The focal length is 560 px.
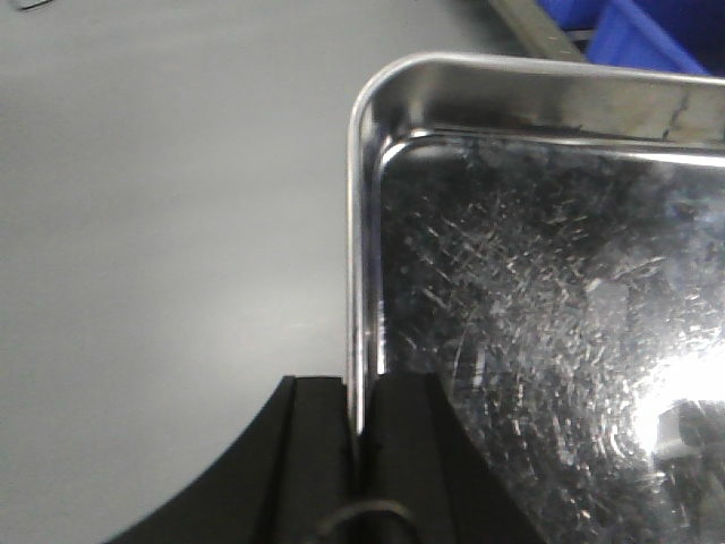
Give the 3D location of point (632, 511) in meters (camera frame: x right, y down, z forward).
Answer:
(0.069, 0.064, 0.137)

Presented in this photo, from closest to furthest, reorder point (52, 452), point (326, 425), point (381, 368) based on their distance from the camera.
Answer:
point (326, 425)
point (381, 368)
point (52, 452)

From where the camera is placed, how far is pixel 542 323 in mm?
145

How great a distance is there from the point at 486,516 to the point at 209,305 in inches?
47.19

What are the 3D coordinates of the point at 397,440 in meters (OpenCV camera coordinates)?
(0.007, 0.031, 0.089)

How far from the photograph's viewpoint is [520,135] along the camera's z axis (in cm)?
16.4

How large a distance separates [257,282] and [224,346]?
0.186 meters

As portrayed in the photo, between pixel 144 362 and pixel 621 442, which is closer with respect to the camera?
pixel 621 442

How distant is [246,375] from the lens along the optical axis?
1.206m

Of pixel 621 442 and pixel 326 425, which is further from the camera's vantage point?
pixel 621 442

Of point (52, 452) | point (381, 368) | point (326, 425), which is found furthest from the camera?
point (52, 452)

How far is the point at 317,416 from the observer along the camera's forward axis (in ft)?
0.320

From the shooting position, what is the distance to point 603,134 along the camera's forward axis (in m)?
0.172

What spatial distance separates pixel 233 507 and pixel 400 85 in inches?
5.10

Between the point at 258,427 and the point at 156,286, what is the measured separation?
46.09 inches

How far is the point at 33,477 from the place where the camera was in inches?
37.41

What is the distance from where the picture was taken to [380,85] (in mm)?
171

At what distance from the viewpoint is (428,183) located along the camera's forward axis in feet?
0.506

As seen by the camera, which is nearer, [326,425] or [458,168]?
[326,425]

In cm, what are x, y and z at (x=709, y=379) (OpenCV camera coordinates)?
(10.1, 3.7, 15.8)

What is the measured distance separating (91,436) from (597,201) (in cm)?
100.7

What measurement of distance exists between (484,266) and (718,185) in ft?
0.295

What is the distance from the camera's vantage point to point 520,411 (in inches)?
5.45
